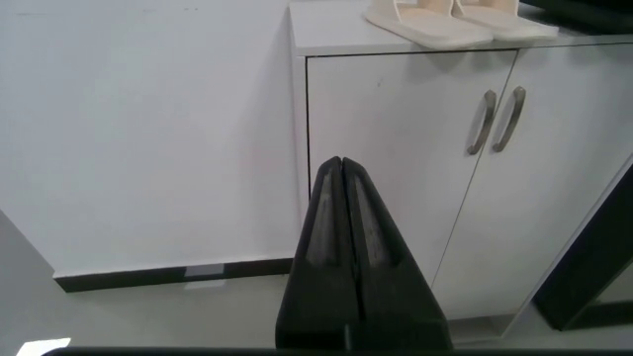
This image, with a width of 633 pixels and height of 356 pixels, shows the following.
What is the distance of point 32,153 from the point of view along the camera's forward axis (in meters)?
0.527

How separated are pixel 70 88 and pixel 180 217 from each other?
11.54 inches

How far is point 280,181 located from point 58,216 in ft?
1.430

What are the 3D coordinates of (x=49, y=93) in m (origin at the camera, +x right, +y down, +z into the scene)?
(-0.388, -0.129, 0.467)

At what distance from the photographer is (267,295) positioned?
0.744 m

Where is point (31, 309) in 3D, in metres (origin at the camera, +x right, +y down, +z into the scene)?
(-0.633, 0.282, 0.711)

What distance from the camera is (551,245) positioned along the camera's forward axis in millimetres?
526

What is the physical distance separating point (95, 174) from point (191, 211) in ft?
0.580

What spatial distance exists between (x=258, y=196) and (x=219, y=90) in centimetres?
22.8

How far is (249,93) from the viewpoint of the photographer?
50.0cm

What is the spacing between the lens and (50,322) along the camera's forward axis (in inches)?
27.25

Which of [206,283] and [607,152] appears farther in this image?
[206,283]

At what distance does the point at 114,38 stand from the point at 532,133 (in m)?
0.542

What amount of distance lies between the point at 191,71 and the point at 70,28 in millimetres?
152

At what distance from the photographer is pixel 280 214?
2.247ft

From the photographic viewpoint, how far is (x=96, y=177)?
571 millimetres

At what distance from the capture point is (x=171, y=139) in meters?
0.538

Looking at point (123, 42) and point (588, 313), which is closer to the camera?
point (123, 42)

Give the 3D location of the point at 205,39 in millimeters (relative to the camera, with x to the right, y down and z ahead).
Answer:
(-152, -196, 442)

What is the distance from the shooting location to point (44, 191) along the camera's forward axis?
578 millimetres
